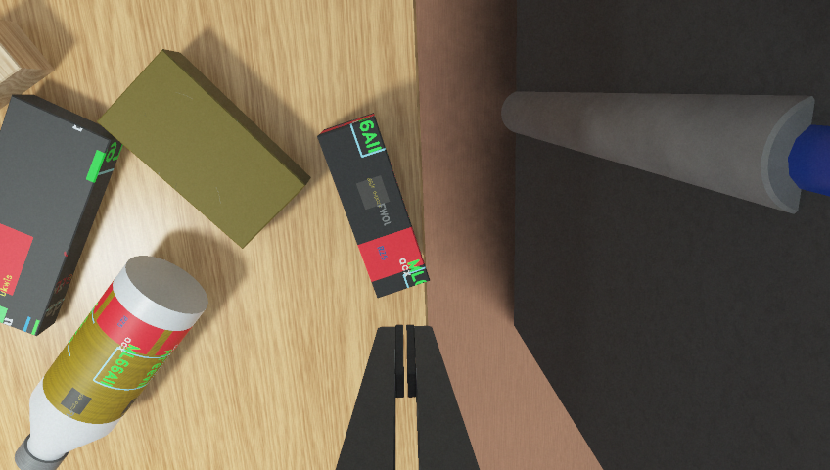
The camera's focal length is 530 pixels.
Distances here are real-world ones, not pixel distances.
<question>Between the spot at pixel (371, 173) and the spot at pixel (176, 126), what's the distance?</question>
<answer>12.5 cm</answer>
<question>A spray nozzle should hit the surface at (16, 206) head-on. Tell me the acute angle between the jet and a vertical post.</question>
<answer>0°</answer>
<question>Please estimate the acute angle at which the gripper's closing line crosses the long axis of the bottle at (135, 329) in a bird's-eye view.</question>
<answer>50°</answer>
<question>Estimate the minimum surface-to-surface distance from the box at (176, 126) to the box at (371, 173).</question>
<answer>2.1 cm</answer>
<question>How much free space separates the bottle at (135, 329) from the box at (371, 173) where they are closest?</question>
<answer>11.6 cm</answer>
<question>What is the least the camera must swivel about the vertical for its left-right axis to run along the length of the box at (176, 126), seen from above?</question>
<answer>46°</answer>
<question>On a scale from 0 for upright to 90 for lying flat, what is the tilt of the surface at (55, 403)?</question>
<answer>70°</answer>
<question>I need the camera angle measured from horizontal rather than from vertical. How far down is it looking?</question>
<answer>74°</answer>
